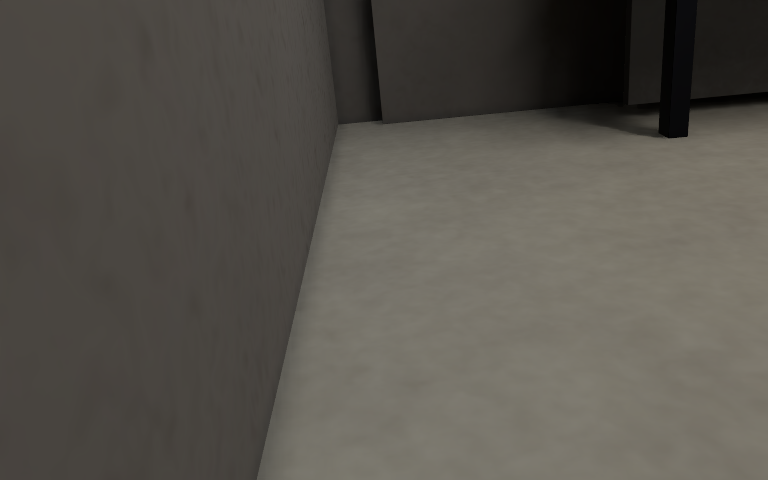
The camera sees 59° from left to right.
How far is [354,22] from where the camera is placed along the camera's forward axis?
259.5cm

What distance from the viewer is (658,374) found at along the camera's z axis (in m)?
0.935

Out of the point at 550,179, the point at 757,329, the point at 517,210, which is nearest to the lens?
the point at 757,329

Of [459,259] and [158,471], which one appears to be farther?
[459,259]

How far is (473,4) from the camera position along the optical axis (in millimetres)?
2502

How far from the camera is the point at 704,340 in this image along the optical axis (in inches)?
39.52

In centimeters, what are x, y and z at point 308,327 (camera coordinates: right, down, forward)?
(-13.0, 15.0, 115.8)

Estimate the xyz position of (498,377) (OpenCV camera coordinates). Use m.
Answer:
(0.164, 0.197, 0.965)

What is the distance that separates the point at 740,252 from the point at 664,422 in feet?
1.894

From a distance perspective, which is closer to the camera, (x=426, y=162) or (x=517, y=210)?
(x=517, y=210)

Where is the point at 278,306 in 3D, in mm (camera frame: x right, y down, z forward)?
(-165, 104, 1057)

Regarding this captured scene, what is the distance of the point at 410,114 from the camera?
8.686 ft

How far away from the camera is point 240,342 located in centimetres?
79.5

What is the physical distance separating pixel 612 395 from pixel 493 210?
0.769 metres

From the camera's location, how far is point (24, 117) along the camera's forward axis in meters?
0.366

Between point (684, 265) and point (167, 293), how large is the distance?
3.286ft

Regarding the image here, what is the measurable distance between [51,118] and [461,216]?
126.2 centimetres

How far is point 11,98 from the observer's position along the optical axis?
0.355 metres

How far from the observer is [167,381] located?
1.786 feet

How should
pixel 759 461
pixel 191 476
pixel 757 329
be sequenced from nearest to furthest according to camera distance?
pixel 191 476 < pixel 759 461 < pixel 757 329

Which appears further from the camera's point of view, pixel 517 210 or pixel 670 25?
pixel 670 25

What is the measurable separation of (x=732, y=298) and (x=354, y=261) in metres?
0.703

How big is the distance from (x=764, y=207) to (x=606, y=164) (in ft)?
1.571
